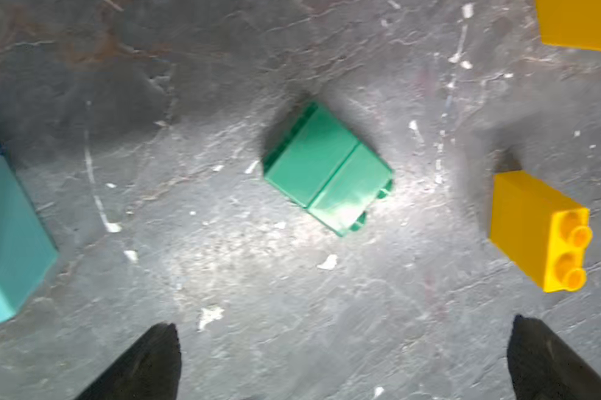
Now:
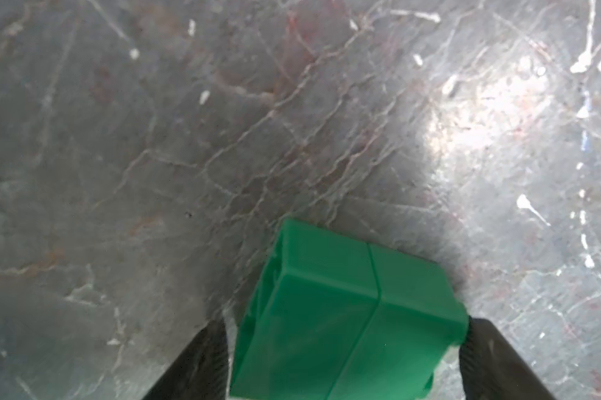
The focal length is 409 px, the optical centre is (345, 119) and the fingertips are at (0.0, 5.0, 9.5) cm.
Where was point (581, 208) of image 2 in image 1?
[440, 142]
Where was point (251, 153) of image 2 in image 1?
[290, 36]
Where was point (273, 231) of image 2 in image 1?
[282, 87]
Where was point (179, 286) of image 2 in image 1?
[217, 99]
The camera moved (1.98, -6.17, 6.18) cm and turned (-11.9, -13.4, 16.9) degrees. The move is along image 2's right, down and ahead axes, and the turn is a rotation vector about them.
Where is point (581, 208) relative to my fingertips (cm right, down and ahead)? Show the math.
Match in image 1: (440, 142)
Lens distortion: small
With the camera's turn undone = (440, 142) rotated by (11.9, 13.4, -16.9) degrees = (540, 9)
Shift in y = 9 - 208 = -199 px
Pixels from centre = 9 - 119 = -110 px
Depth = (focal length * move down - pixels from centre * move ahead) / shift = (409 * (-6.17) - (-110) * 6.18) / (-199) = (-2523.53 - (-679.8)) / (-199) = -1843.73 / (-199) = 9.3 cm
Right of the camera = (x - centre x) * depth / focal length = (581 - 345) * 9.3 / 409 = 5.4 cm
Down from the camera = (y - centre y) * depth / focal length = (208 - 119) * 9.3 / 409 = 2.0 cm
Offset = (right, down, depth) - fingertips = (5.4, 2.0, 9.3) - (0.0, 5.0, 9.5) = (5.4, -3.0, -0.2) cm
If I closed now, would that point be between the fingertips? no
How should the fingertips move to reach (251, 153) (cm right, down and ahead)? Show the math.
Match in image 1: (290, 36)
Lens distortion: small
With the camera's turn undone = (290, 36) rotated by (11.9, 13.4, -16.9) degrees = (349, -48)
Shift in y = -48 - 153 = -201 px
Pixels from centre = -48 - 119 = -167 px
Depth = (focal length * move down - pixels from centre * move ahead) / shift = (409 * (-6.17) - (-167) * 6.18) / (-201) = (-2523.53 - (-1032.06)) / (-201) = -1491.47 / (-201) = 7.4 cm
Right of the camera = (x - centre x) * depth / focal length = (251 - 345) * 7.4 / 409 = -1.7 cm
Down from the camera = (y - centre y) * depth / focal length = (153 - 119) * 7.4 / 409 = 0.6 cm
Offset = (right, down, depth) - fingertips = (-1.7, 0.6, 7.4) - (0.0, 5.0, 9.5) = (-1.7, -4.4, -2.1) cm
If I closed now, would that point be between the fingertips? no
